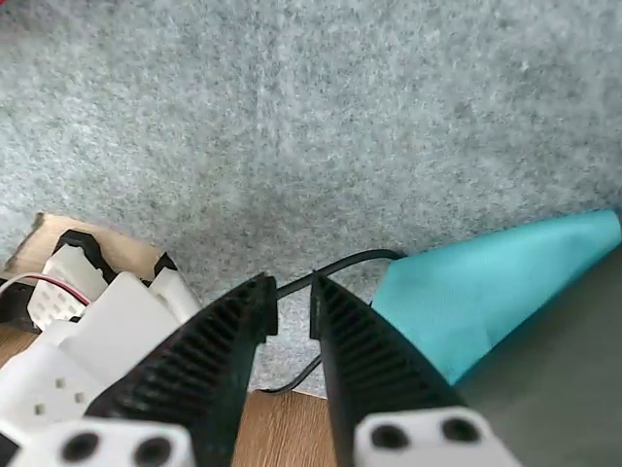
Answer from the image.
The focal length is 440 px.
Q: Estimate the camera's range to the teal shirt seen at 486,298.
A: Looks like 169 mm.
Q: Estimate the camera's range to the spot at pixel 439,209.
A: Looks like 172 mm.
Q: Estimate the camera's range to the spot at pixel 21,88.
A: Looks like 187 mm.
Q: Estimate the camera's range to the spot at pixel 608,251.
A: Looks like 152 mm.
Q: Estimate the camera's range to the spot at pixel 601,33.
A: Looks like 127 mm.
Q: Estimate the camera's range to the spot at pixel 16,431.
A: Looks like 177 mm.
